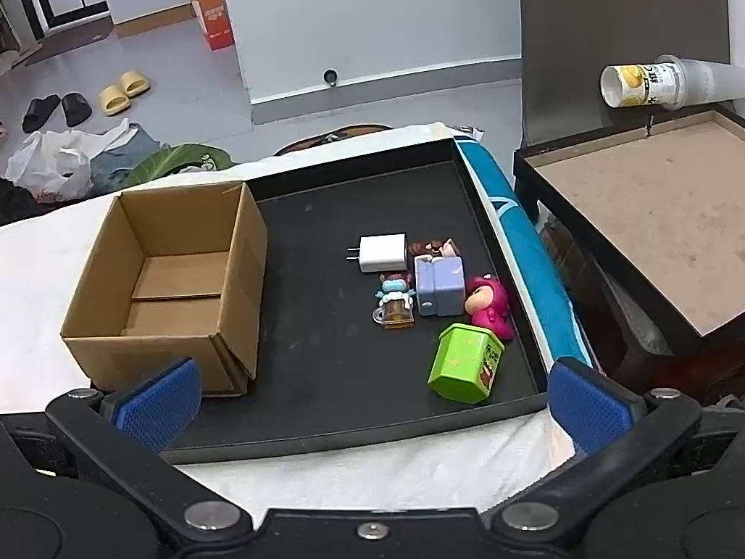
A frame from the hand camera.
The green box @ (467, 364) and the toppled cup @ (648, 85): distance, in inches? Straight line: 20.8 in.
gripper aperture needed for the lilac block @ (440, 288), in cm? About 4.6 cm, judging by the image.
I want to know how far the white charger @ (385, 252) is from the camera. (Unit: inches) The white charger @ (385, 252) sits about 21.6 in away.
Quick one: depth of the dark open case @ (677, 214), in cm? That's 59.0 cm.
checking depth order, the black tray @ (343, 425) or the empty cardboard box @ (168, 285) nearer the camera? That's the black tray.
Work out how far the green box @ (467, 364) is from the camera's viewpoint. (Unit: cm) Roughly 41.6 cm.
